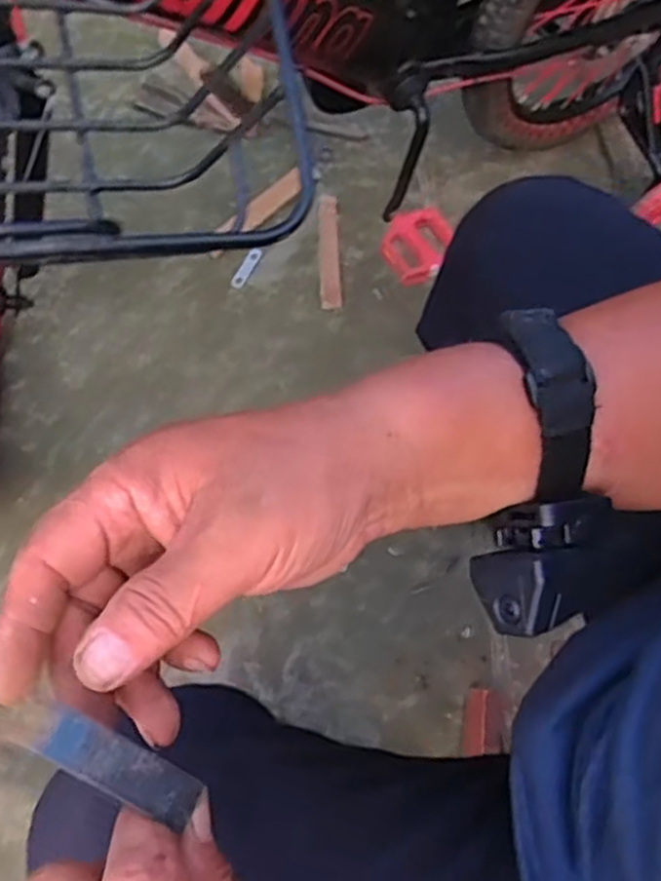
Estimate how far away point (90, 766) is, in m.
0.222
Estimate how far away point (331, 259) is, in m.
1.049
